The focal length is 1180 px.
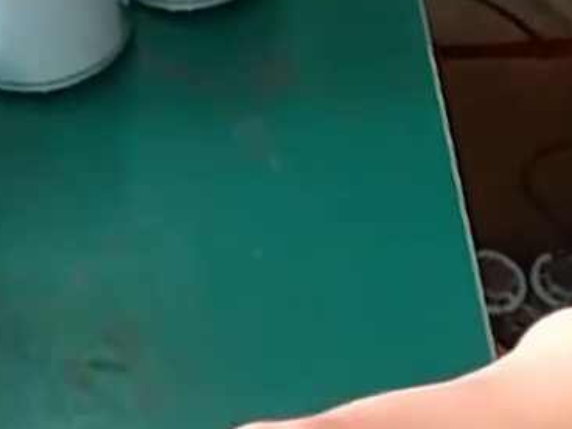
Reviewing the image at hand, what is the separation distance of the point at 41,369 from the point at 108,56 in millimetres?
101

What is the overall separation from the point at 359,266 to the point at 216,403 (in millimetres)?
58

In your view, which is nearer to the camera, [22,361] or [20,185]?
[22,361]

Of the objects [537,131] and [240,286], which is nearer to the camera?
[240,286]

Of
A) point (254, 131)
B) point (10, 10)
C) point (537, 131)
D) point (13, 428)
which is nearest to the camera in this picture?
point (13, 428)

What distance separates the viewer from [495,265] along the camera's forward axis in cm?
99.6

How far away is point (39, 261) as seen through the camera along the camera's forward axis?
32.1 cm

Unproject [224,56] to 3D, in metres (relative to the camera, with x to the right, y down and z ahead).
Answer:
(-0.020, -0.051, 0.378)

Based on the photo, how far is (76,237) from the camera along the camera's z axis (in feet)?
1.075

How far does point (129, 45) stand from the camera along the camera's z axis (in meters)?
0.368

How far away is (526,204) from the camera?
0.954 meters

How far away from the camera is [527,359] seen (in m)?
0.255

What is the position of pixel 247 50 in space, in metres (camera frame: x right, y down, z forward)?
(-0.012, -0.053, 0.383)

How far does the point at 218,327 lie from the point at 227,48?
103 mm

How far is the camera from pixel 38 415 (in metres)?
0.296

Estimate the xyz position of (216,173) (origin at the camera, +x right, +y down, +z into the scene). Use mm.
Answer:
(-20, -12, 345)

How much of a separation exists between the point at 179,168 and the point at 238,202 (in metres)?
0.021

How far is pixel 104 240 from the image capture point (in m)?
0.327

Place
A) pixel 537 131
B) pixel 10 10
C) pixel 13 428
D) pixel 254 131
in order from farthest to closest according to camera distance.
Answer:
pixel 537 131, pixel 254 131, pixel 10 10, pixel 13 428

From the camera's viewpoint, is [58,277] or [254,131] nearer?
[58,277]

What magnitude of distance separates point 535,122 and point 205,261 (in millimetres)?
601

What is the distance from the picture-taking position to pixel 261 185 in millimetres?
344

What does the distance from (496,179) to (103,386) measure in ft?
2.188
